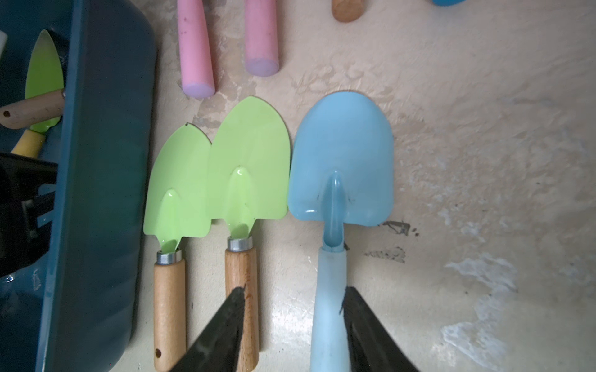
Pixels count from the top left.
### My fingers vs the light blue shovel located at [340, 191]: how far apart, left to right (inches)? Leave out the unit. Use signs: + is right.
1.1

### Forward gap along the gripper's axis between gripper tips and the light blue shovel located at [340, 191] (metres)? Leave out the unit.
0.052

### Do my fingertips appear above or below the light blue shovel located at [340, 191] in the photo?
below

